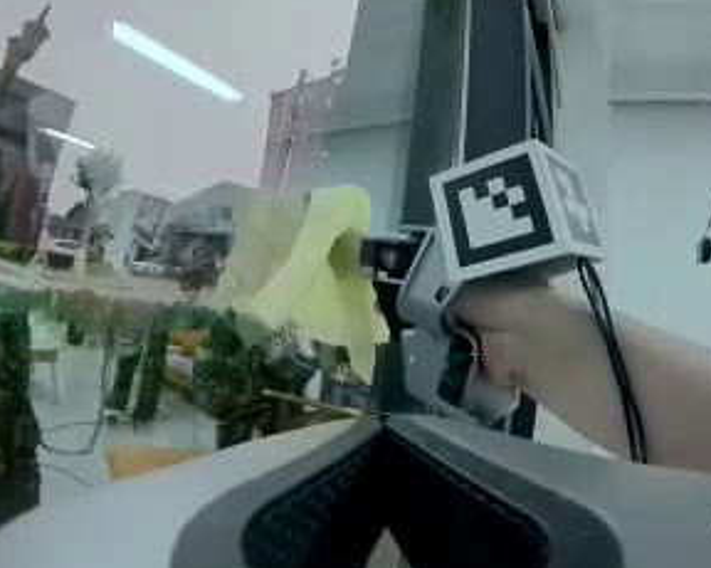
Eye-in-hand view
1. What's the z-distance of the spot at (x=438, y=337) from the camera?
A: 10.8 cm
B: 22.2 cm
C: 45.6 cm
B
2. What's the z-distance of the spot at (x=351, y=213) from the camera?
A: 10.5 cm
B: 17.4 cm
C: 28.9 cm
C
3. What's the z-distance of the spot at (x=667, y=221) from the camera?
A: 119.9 cm
B: 312.4 cm
C: 74.2 cm
D: 193.5 cm
D
4. What's the z-distance of the spot at (x=457, y=230) from the camera?
A: 32.9 cm
B: 19.7 cm
C: 55.2 cm
D: 11.7 cm
B
5. What's the z-distance of the spot at (x=134, y=132) from the camera?
A: 11.0 cm
B: 35.7 cm
C: 19.8 cm
D: 64.4 cm
B
